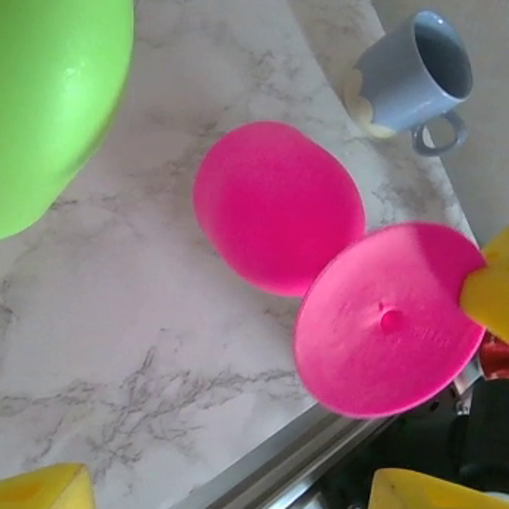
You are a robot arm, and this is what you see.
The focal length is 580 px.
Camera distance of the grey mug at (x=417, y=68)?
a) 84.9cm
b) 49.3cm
b
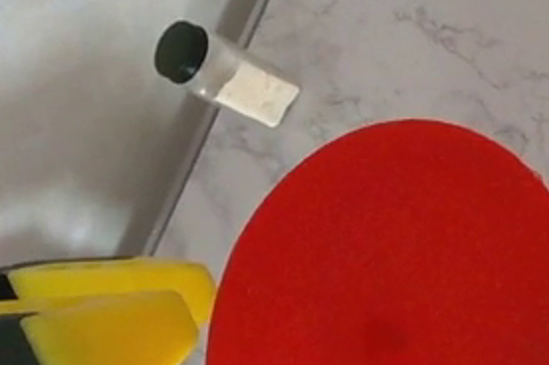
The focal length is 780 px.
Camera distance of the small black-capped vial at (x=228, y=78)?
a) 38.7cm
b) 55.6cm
b
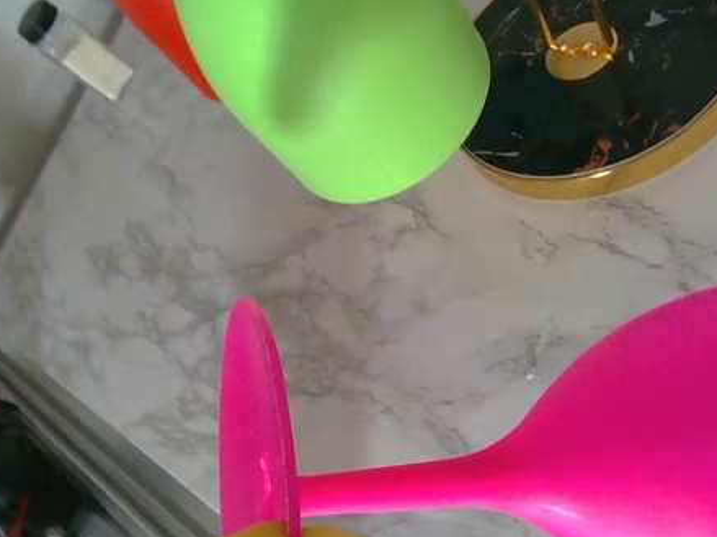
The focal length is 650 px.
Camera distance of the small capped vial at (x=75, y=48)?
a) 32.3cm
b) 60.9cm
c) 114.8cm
b
